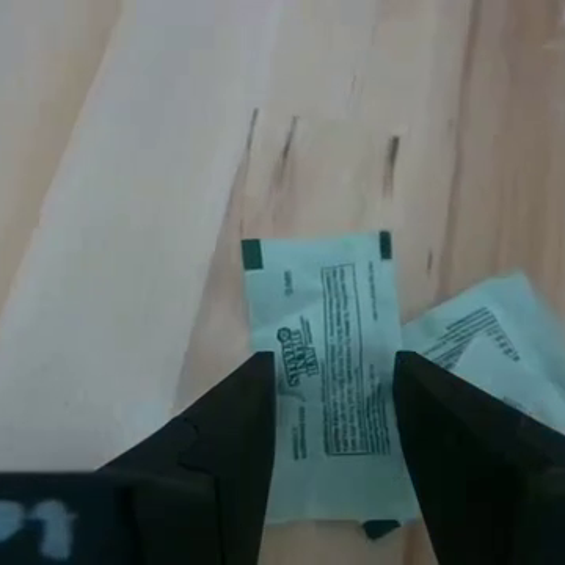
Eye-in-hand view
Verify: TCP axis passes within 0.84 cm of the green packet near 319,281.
no
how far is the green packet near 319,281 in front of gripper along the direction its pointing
0.4 in
